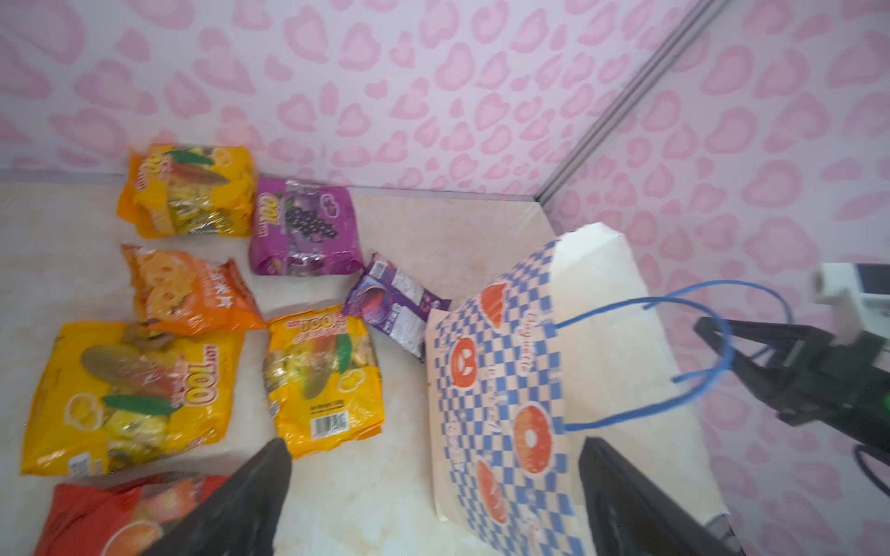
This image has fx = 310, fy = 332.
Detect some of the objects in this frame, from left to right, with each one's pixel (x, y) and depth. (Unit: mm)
1. yellow mango snack packet: [108, 397], 296 mm
2. red snack packet: [126, 519], 274 mm
3. yellow mango snack packet: [172, 190], 429 mm
4. yellow mango snack packet: [181, 293], 350 mm
5. small dark purple packet: [301, 228], 471 mm
6. yellow mango snack packet: [322, 380], 403 mm
7. small dark purple packet: [389, 300], 493 mm
8. checkered paper bag: [505, 386], 287 mm

